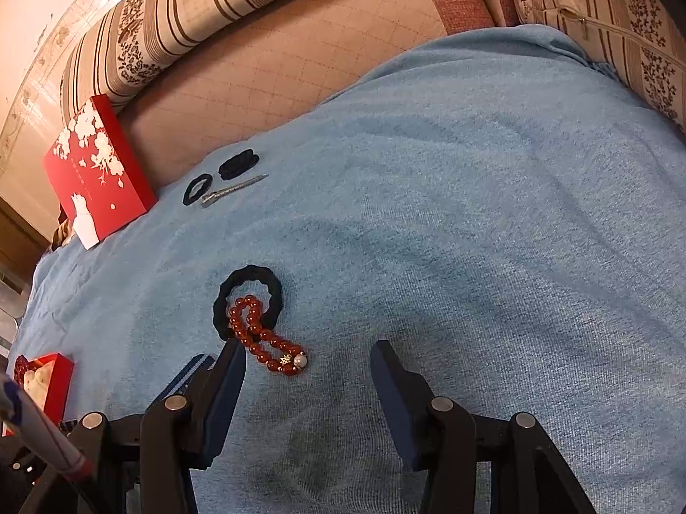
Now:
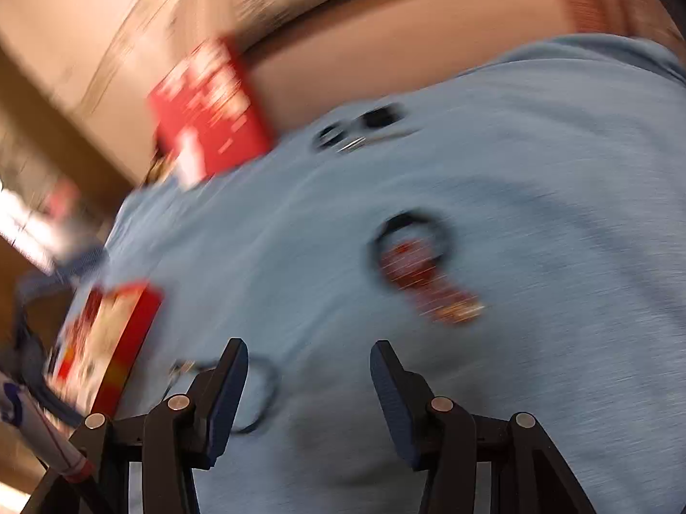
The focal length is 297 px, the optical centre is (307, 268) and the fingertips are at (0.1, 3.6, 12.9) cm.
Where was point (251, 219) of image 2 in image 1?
[132, 283]
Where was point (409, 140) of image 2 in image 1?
[259, 187]
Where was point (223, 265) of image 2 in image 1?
[113, 332]
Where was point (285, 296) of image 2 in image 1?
[158, 358]
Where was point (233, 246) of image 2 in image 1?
[120, 311]
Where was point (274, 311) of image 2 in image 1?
[151, 374]
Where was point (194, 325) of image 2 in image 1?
[98, 391]
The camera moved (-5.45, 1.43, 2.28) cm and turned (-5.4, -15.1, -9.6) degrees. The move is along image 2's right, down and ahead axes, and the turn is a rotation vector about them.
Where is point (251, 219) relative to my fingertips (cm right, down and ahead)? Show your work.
Same point in image 1: (132, 283)
Lens distortion: too large to triangulate
Estimated depth ≈ 32.6 cm
Right of the camera ≈ -6.3 cm
Down from the camera ≈ -5.5 cm
Offset = (right, down, depth) − fingertips = (-6.3, -5.5, 32.6) − (0.1, 3.6, 12.9) = (-6.4, -9.1, 19.7) cm
Would closing now pinch that exact spot? no
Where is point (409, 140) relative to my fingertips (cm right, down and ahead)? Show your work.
Same point in image 1: (259, 187)
Lens distortion: too large to triangulate
Estimated depth ≈ 26.0 cm
Right of the camera ≈ 10.0 cm
Down from the camera ≈ -12.6 cm
Offset = (right, down, depth) − fingertips = (10.0, -12.6, 26.0) − (0.1, 3.6, 12.9) = (9.9, -16.2, 13.1) cm
Would closing now pinch that exact spot? no
